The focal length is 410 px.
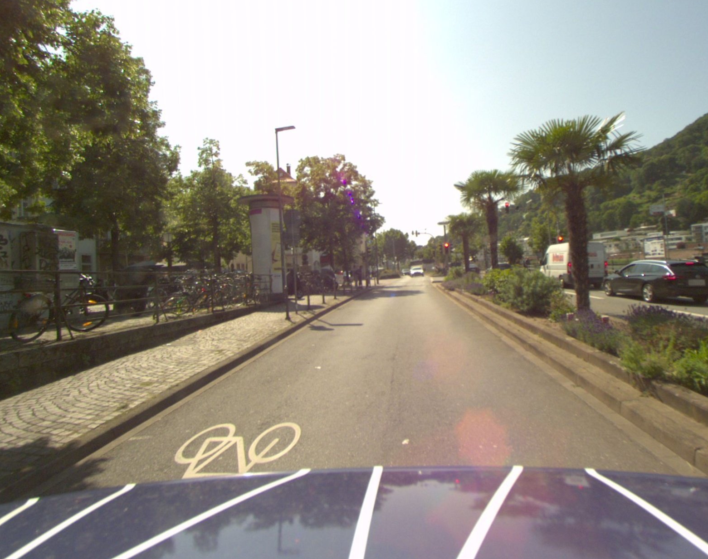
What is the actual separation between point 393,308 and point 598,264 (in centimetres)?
1165

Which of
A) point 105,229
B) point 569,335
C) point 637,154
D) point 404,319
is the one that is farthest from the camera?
point 105,229

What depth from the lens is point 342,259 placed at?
1376 inches

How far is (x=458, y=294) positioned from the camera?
18.2 meters

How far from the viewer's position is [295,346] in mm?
8843

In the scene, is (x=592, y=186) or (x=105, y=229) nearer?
(x=592, y=186)

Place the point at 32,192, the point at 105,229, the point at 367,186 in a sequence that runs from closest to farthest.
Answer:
the point at 105,229
the point at 32,192
the point at 367,186

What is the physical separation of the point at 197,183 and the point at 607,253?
22.1m

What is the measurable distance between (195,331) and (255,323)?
2.00 metres

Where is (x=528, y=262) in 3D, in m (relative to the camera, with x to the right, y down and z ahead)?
(18.56, -1.79, 42.50)

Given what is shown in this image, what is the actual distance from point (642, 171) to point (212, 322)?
9.80 metres

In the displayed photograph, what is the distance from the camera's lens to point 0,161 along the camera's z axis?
33.9 ft

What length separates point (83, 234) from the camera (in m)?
16.1

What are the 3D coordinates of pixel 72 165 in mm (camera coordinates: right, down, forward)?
(-6357, -2596, 9676)

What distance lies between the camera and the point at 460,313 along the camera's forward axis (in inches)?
535

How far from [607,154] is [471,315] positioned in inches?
254

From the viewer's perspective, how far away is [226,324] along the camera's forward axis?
1155 centimetres

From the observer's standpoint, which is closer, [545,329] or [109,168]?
[545,329]

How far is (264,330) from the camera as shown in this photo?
33.7ft

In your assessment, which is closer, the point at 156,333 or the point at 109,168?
the point at 156,333

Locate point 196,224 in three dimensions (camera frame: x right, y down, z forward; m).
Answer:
(-9.17, -3.24, 24.70)

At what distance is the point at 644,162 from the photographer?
6.59 meters

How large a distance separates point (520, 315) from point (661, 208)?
779 inches
